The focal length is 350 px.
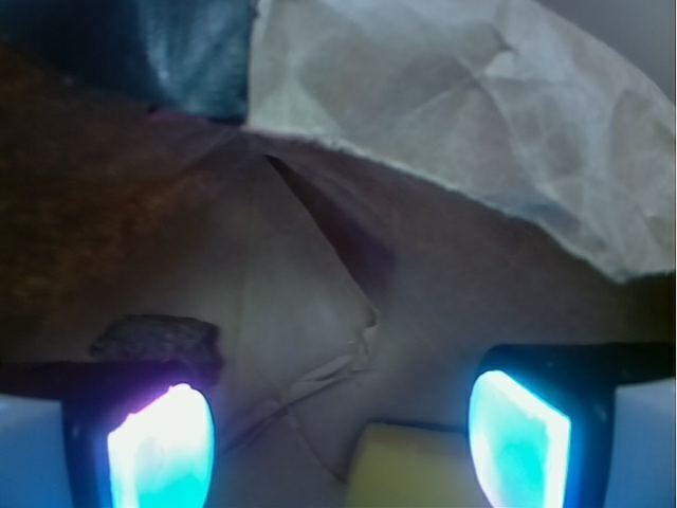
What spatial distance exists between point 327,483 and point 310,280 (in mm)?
80

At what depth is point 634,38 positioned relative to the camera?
173 millimetres

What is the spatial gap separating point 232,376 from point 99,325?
0.063 meters

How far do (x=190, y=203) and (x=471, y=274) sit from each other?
12.4 centimetres

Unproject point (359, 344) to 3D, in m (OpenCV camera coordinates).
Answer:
(0.015, 0.034, 0.140)

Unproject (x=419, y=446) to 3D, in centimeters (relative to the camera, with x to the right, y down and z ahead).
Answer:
(3.2, 6.1, 11.1)

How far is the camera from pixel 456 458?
4.21 inches

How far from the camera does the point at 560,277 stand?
0.136 metres

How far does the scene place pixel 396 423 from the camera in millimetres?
135

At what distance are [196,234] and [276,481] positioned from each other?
0.107 meters

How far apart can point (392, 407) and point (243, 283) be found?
0.261 ft

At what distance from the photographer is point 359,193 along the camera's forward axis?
0.488 ft

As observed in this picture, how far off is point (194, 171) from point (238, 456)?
4.71 inches

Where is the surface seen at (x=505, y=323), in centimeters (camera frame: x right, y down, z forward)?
(7.3, 2.6, 13.6)

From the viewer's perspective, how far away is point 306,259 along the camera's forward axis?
14.8cm

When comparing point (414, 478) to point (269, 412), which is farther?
point (269, 412)

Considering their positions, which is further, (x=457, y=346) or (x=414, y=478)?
(x=457, y=346)

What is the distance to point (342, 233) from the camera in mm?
153

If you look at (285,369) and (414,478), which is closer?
(414,478)

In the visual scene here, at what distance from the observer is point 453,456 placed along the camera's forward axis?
10.8 centimetres

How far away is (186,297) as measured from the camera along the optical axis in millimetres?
148
